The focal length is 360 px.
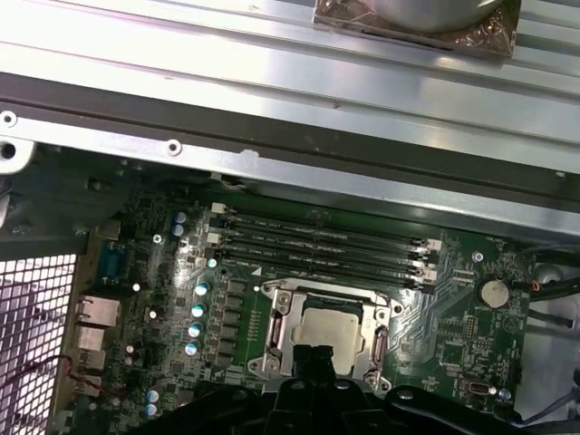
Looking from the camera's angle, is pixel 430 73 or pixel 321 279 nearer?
pixel 321 279

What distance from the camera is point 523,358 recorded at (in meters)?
0.271

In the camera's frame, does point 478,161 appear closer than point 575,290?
Yes

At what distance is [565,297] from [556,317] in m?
0.018

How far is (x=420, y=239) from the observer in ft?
0.833

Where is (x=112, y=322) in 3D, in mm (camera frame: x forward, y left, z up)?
(223, 109, -63)

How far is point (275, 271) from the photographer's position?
0.254 meters

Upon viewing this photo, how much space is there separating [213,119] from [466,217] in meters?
0.083

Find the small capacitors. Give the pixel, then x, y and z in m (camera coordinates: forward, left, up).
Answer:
(198, 309), at (0.244, 0.061, -0.060)

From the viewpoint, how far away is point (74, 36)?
27.9 cm

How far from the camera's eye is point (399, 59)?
0.938 ft

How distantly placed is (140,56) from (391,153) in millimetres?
251

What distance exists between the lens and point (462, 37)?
278 mm

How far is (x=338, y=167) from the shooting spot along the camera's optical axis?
0.354 feet

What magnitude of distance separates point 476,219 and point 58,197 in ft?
0.526

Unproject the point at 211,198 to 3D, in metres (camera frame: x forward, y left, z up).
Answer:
(0.255, 0.054, 0.017)

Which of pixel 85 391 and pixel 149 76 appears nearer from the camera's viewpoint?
pixel 85 391

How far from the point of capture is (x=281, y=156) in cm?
10.7
